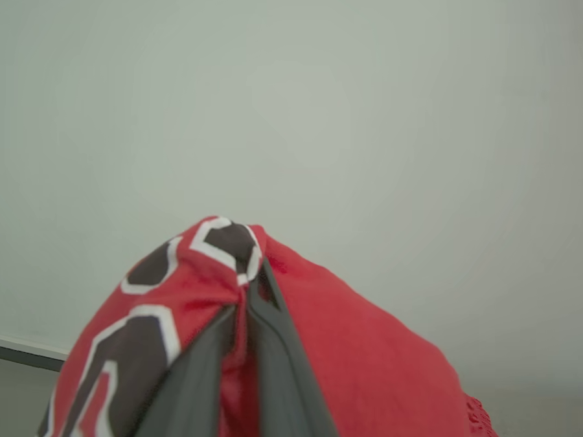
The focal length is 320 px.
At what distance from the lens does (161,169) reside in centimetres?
62.4

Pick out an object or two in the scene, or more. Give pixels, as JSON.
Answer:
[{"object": "jersey", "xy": [369, 371]}]

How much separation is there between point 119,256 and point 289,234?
1.244 feet

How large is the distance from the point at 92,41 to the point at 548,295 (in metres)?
1.08

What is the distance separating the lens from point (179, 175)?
0.63 meters

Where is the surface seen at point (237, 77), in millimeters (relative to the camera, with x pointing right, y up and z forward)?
(-104, 266, 604)

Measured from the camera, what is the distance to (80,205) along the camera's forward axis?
622 millimetres

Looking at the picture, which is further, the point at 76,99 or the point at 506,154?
the point at 506,154

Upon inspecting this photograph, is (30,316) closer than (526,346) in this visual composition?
Yes

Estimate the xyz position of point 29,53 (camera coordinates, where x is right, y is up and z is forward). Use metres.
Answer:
(-0.511, 0.329, 0.557)

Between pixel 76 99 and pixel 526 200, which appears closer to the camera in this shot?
pixel 76 99

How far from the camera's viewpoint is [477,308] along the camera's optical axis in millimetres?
738

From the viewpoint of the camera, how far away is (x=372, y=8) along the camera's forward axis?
600 millimetres

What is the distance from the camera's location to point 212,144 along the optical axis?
0.62 metres

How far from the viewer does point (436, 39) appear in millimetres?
620

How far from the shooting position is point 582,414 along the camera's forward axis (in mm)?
448

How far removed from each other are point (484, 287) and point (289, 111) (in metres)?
0.56

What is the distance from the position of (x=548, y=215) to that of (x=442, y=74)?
1.192 ft
